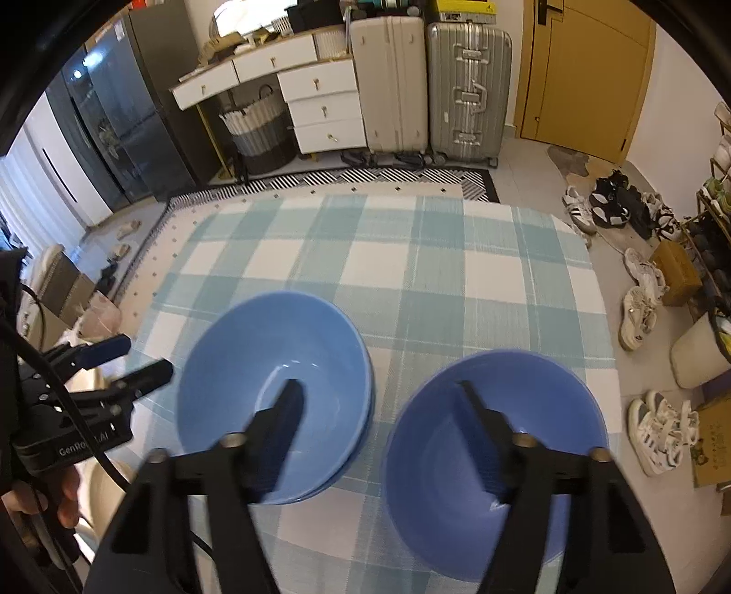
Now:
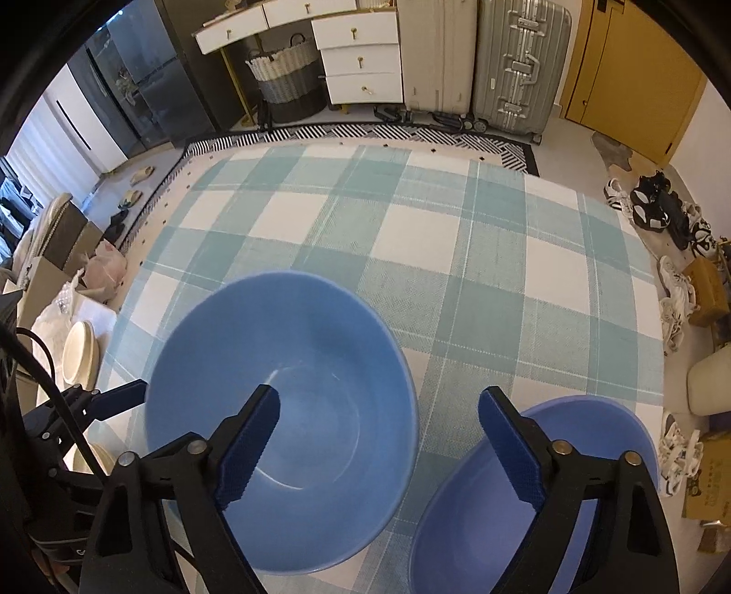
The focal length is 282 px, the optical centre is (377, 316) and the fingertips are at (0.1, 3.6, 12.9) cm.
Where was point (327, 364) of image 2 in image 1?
[313, 362]
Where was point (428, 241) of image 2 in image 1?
[384, 266]
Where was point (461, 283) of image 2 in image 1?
[412, 294]
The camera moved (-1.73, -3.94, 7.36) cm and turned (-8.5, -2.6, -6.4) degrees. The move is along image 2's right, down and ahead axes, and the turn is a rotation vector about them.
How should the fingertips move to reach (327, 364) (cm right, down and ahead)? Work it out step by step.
Match in image 1: (313, 362)
Lens distortion: small
With the camera's turn undone = (313, 362) rotated by (8.5, 2.6, 6.4) degrees = (325, 313)
Shift in y = 313 - 364 = -51 px
Pixels from centre = 313 - 316 = -3 px
Depth = (focal length × move down - pixels from centre × move ahead) / shift = (282 × (-3.94) - (-3) × 7.36) / (-51) = (-1111.08 - (-22.08)) / (-51) = -1089 / (-51) = 21.4 cm
Right of the camera ≈ -3.8 cm
Down from the camera ≈ 3.8 cm
Offset = (right, down, depth) - fingertips = (-3.8, 3.8, 21.4) - (0.1, 3.6, 12.9) = (-3.9, 0.2, 8.5) cm
Would the fingertips close on that exact spot? no
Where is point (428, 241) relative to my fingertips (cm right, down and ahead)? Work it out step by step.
Match in image 1: (384, 266)
Lens distortion: too large to triangulate
Depth ≈ 28.4 cm
Right of the camera ≈ 5.4 cm
Down from the camera ≈ -7.8 cm
Offset = (right, down, depth) - fingertips = (5.4, -7.8, 28.4) - (0.1, 3.6, 12.9) = (5.3, -11.4, 15.5) cm
Would the fingertips close on that exact spot? no
